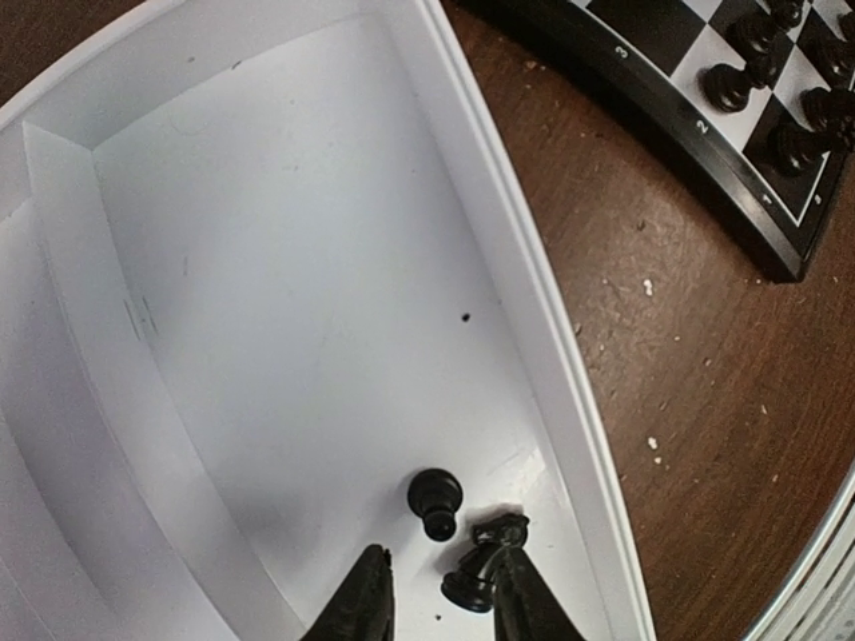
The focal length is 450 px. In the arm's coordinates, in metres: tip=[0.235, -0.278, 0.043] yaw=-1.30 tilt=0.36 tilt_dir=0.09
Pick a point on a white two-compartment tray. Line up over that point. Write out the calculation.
White two-compartment tray: pixel (281, 301)
Spot straight below the gripper: (438, 521)
Offset right in the picture ≈ -0.042 m
Offset up in the picture ≈ 0.059 m
Picture right, in the arm's axes = (cos(yaw), sin(yaw)) = (cos(-1.30), sin(-1.30)) = (0.267, -0.964)
Picture up, in the arm's axes = (-sin(yaw), cos(yaw)) = (0.964, 0.267)
Move = offset right × picture right + offset up × picture up = -0.042 × (0.267, -0.964) + 0.059 × (0.964, 0.267) = (0.046, 0.056) m
New position = tip + move = (0.235, -0.278) + (0.046, 0.056) = (0.281, -0.222) m
Length of the move = √(0.046² + 0.056²) = 0.072 m
Already lined up (within 0.02 m)? 0.072 ≥ 0.02, so no
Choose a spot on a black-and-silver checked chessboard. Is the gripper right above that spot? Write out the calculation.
Black-and-silver checked chessboard: pixel (651, 47)
Spot straight below the gripper: (438, 521)
Offset right in the picture ≈ 0.061 m
Offset up in the picture ≈ 0.134 m
Picture right, in the arm's axes = (cos(yaw), sin(yaw)) = (cos(-1.30), sin(-1.30)) = (0.267, -0.964)
Picture up, in the arm's axes = (-sin(yaw), cos(yaw)) = (0.964, 0.267)
Move = offset right × picture right + offset up × picture up = 0.061 × (0.267, -0.964) + 0.134 × (0.964, 0.267) = (0.145, -0.023) m
New position = tip + move = (0.235, -0.278) + (0.145, -0.023) = (0.380, -0.301) m
Length of the move = √(0.145² + (-0.023)²) = 0.147 m
Lined up (within 0.02 m)? 0.147 ≥ 0.02, so no
